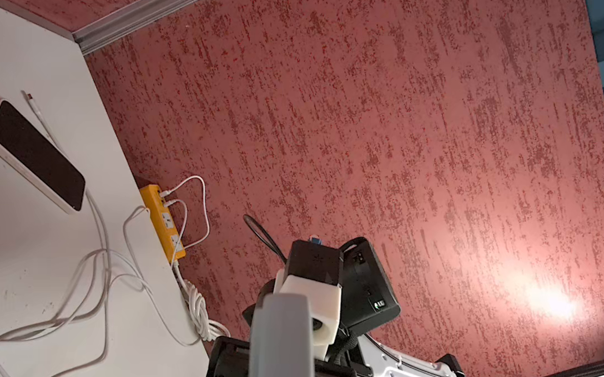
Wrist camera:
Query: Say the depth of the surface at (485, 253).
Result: 83.6 cm
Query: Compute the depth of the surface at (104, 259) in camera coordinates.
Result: 54.4 cm
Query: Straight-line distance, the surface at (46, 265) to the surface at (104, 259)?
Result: 11.4 cm
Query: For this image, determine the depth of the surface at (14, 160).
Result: 43.5 cm
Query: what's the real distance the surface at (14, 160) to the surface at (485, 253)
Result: 86.4 cm
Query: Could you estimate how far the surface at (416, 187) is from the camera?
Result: 82.2 cm
